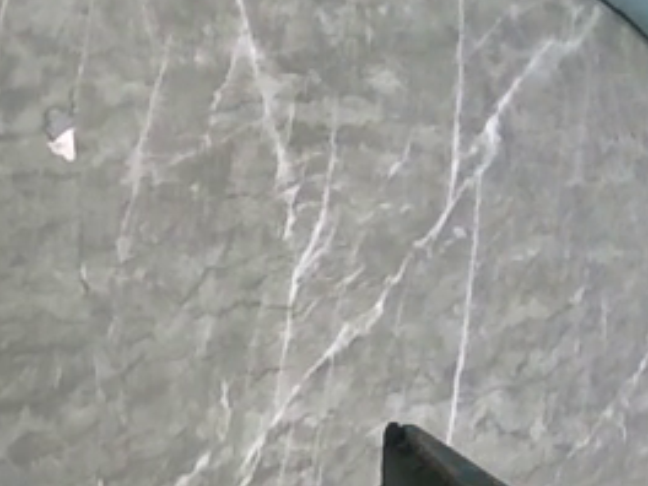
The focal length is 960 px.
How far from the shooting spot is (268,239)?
34.3 centimetres

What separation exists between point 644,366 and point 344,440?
25.3cm

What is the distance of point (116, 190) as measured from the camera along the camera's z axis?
0.294 m

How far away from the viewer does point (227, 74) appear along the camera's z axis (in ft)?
1.102

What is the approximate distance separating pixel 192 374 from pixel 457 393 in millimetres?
149

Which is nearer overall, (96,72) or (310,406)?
(96,72)

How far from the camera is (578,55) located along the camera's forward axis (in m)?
0.527

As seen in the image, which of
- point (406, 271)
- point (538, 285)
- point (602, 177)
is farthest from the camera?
point (602, 177)

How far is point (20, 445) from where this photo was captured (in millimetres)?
259

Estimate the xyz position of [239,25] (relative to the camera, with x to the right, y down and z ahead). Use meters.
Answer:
(-0.030, -0.075, 0.343)

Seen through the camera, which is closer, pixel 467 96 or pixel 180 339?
pixel 180 339

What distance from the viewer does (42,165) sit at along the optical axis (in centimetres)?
27.6

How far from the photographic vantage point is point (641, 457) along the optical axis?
54.3cm

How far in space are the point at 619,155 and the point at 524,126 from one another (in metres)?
0.098

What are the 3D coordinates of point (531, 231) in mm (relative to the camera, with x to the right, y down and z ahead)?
(96, -4, 476)

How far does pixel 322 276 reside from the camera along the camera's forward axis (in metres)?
0.362

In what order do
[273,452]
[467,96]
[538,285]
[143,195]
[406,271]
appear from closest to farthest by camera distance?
1. [143,195]
2. [273,452]
3. [406,271]
4. [467,96]
5. [538,285]

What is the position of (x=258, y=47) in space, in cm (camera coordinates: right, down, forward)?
(-2.4, -6.9, 34.9)

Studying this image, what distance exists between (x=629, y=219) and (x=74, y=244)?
0.363 metres

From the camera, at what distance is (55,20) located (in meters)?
0.285

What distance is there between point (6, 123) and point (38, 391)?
3.04 inches

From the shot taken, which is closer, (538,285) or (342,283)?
(342,283)

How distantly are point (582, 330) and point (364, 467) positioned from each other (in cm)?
18.3
